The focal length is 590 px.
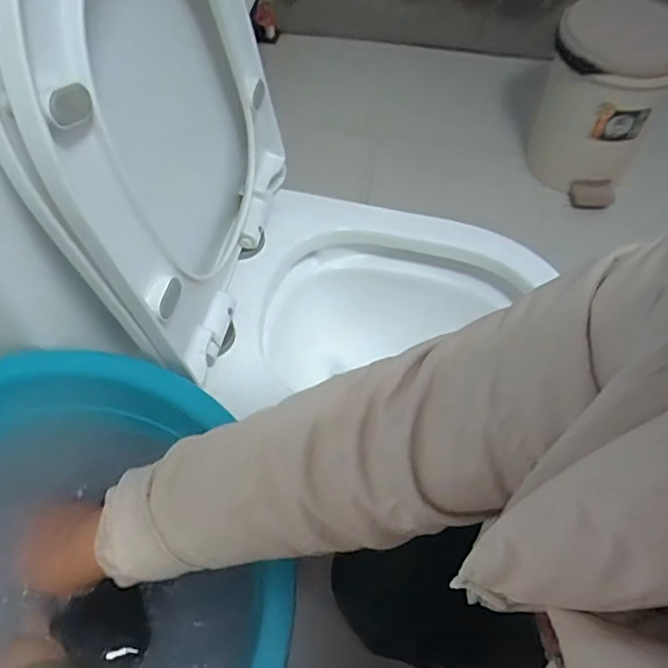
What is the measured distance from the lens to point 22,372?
0.526 meters

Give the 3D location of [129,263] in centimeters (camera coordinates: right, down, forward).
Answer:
(-15.8, -5.4, 46.5)

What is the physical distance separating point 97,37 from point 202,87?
110 millimetres

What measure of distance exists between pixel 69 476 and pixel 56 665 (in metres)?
0.163

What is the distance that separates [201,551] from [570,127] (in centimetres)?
116.6

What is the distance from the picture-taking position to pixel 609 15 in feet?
3.900

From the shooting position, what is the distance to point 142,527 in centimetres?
40.2

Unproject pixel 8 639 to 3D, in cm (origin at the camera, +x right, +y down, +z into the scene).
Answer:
(-26.0, 24.4, 46.4)

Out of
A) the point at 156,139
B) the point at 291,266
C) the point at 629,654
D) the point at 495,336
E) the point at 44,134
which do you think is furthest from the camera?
the point at 291,266

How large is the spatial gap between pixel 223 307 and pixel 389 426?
394mm

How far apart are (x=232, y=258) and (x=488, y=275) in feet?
1.084

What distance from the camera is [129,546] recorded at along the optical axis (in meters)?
0.399

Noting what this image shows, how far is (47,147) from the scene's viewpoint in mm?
374

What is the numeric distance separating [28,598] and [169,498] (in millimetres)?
200

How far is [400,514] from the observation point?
319 mm

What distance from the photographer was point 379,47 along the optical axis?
1.766 metres

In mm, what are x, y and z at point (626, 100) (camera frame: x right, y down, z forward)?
(565, -448, 1169)

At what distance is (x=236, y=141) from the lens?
0.717 meters

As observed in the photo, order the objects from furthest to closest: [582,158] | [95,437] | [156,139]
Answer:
1. [582,158]
2. [156,139]
3. [95,437]

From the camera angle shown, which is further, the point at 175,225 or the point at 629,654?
the point at 175,225

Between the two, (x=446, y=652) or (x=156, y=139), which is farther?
(x=156, y=139)

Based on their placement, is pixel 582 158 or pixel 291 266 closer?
pixel 291 266

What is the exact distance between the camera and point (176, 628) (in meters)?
0.466
